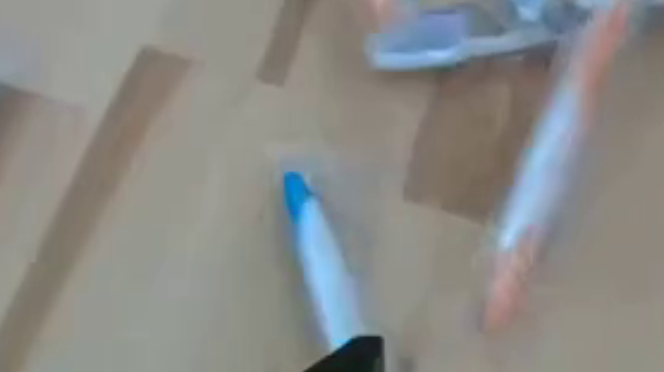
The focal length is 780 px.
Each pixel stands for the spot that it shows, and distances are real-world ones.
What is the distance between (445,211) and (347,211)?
1.13 inches

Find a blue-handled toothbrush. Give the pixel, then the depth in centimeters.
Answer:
(333,289), 20.4 centimeters

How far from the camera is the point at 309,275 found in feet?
0.684

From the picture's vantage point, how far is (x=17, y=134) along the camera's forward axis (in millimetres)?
229

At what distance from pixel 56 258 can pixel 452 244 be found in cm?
10.5

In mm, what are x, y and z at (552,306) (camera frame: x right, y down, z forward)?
(63, 34, 214)

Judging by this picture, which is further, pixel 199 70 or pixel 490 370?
pixel 199 70

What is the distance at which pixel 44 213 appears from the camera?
21.8 centimetres

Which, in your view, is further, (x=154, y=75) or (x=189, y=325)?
(x=154, y=75)

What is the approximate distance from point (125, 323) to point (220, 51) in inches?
3.52

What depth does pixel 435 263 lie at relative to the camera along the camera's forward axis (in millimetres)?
218

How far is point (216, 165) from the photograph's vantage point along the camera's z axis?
0.749ft

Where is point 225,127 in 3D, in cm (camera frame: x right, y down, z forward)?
(-3.0, -1.7, 23.5)

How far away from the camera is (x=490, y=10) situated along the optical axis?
257 millimetres

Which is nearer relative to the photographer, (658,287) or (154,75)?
(658,287)

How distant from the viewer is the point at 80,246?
214mm

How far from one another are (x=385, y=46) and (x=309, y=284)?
0.077 m

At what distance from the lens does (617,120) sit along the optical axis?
0.812ft
